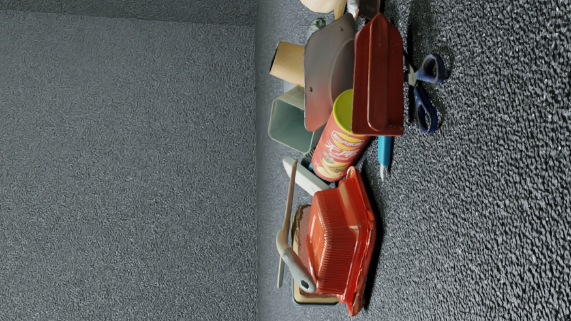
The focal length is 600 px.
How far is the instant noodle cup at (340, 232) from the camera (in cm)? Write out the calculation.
Endpoints: (352, 166), (333, 295)
Real span ≈ 19.8 cm
Apparent span = √((352 - 333)² + (295 - 166)²) = 130 px
Depth = focal length · real span / apparent span = 600 · 19.8 / 130 = 91.4 cm
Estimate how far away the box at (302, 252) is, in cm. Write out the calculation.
Endpoints: (298, 205), (329, 305)
Real span ≈ 18.4 cm
Apparent span = √((329 - 298)² + (305 - 205)²) = 105 px
Depth = focal length · real span / apparent span = 600 · 18.4 / 105 = 105.1 cm
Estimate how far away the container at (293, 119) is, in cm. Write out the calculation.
Endpoints: (298, 86), (298, 152)
Real span ≈ 12.2 cm
Apparent span = 152 - 86 = 66 px
Depth = focal length · real span / apparent span = 600 · 12.2 / 66 = 110.9 cm
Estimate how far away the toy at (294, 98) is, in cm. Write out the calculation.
Endpoints: (312, 22), (309, 153)
Real span ≈ 26.5 cm
Apparent span = √((312 - 309)² + (153 - 22)²) = 131 px
Depth = focal length · real span / apparent span = 600 · 26.5 / 131 = 121.4 cm
